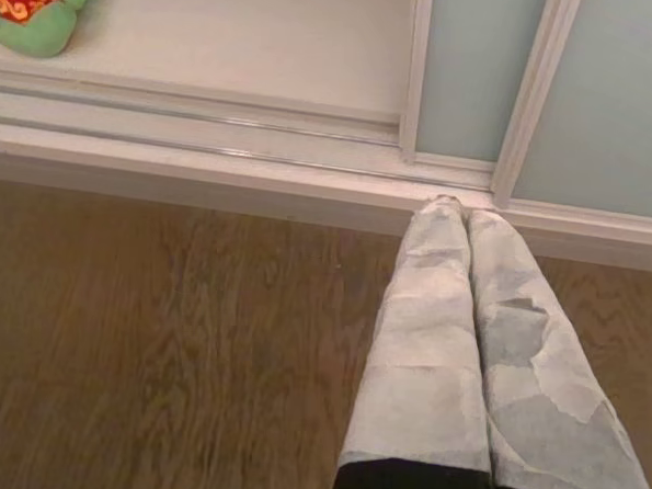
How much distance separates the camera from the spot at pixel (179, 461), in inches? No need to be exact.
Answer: 27 inches.
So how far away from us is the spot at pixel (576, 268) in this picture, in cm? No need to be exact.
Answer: 76 centimeters.
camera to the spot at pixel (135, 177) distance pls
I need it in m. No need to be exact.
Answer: 0.78 meters.
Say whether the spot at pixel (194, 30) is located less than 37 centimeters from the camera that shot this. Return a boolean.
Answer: False
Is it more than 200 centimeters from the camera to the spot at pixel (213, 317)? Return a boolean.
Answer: False
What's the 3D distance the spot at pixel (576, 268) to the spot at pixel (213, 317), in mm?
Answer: 398 millimeters.
